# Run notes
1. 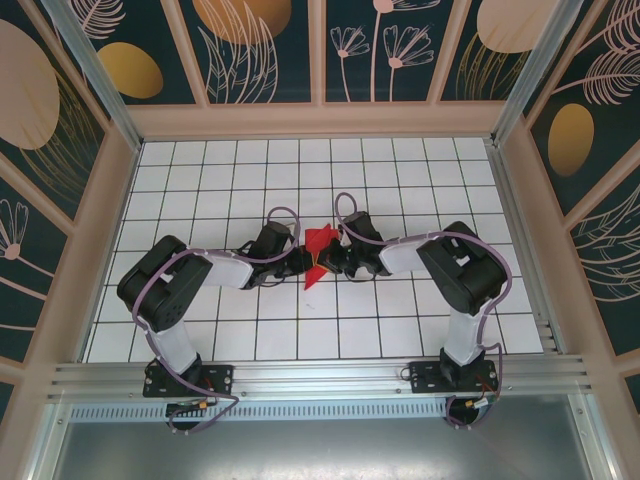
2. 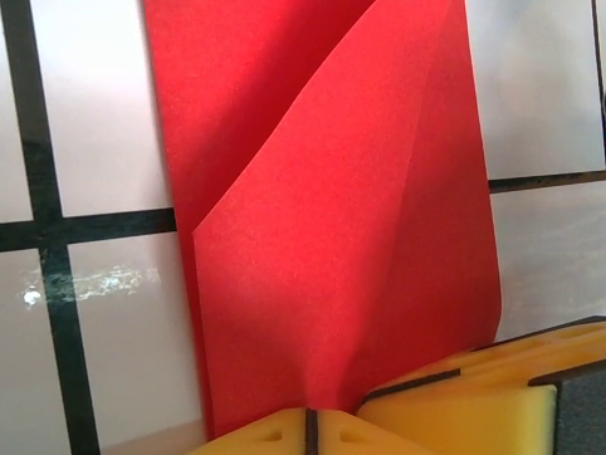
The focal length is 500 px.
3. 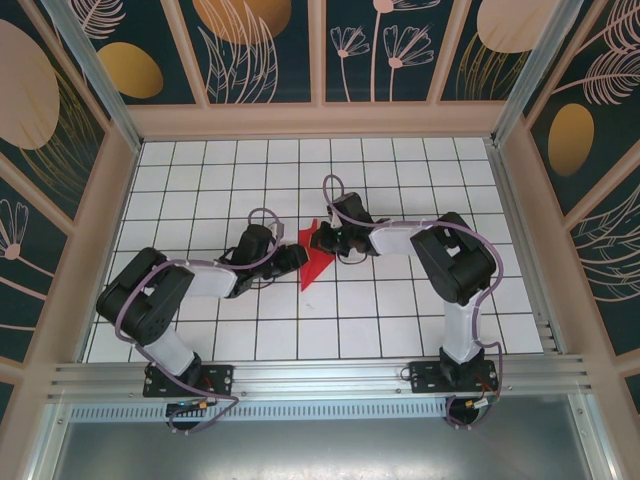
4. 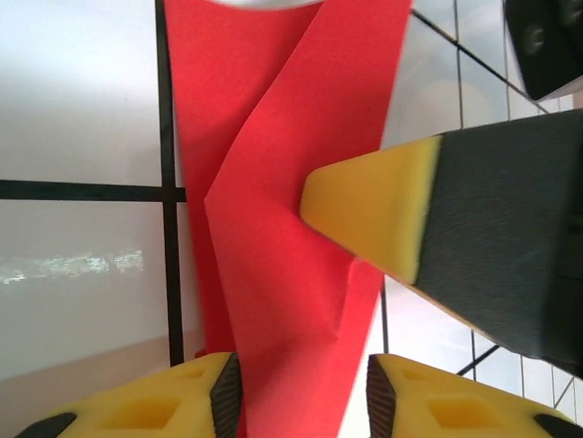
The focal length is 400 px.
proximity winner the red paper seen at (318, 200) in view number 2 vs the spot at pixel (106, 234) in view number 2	the spot at pixel (106, 234) in view number 2
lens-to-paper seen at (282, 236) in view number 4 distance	0.123m
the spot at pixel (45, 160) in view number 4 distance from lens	0.085m
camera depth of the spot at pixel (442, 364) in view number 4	0.212m
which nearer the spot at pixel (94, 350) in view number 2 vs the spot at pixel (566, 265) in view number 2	the spot at pixel (94, 350) in view number 2
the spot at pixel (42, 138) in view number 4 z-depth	0.085m
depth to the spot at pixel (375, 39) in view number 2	0.116m
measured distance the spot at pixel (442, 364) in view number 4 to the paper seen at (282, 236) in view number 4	0.144m
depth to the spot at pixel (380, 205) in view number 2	0.113m
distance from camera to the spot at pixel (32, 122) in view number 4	0.083m
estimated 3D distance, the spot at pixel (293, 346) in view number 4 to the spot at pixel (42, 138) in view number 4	0.089m
